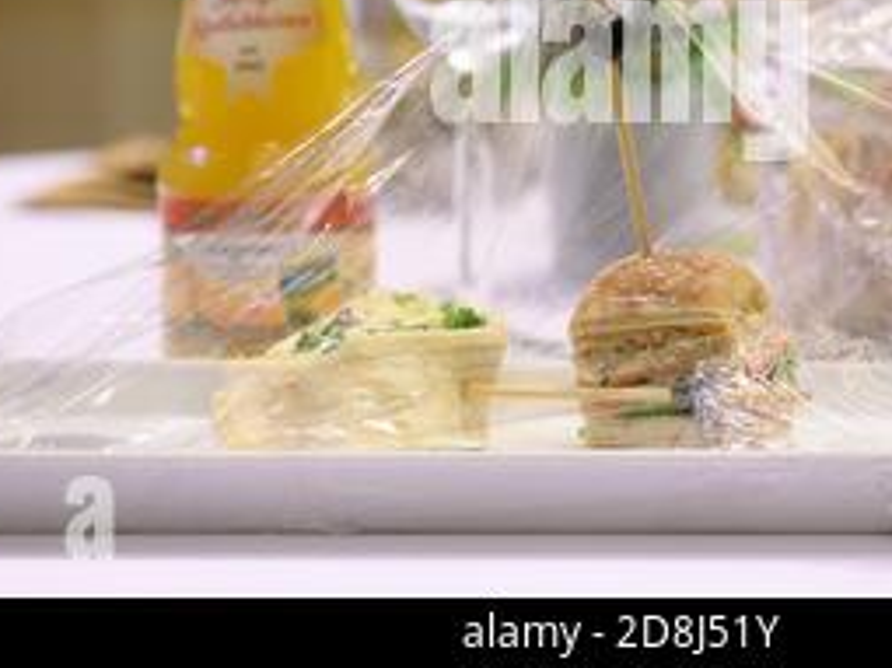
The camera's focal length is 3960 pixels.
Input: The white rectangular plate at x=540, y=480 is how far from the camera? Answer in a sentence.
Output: Its depth is about 89.9 centimeters.
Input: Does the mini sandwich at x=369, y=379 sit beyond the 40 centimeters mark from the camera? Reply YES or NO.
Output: YES
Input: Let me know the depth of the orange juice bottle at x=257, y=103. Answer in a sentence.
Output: It's roughly 104.1 centimeters from the lens.
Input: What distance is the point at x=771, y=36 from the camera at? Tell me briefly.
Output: Roughly 104.8 centimeters from the viewpoint.
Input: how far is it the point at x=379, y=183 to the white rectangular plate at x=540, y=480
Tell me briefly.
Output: Around 10.3 centimeters, point to point.
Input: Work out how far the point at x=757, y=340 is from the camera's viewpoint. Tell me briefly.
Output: Depth: 94.0 centimeters.
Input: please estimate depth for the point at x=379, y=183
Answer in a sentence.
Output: It's 96.6 centimeters away.
